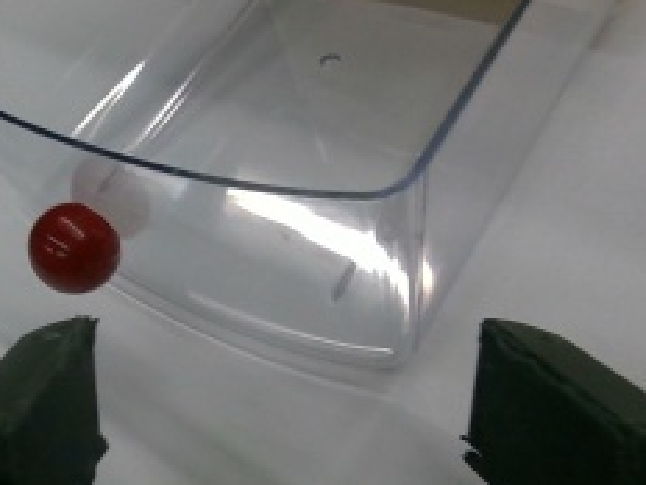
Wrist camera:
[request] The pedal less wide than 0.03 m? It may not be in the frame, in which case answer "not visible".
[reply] not visible
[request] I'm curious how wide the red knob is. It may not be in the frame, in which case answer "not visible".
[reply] 0.016 m
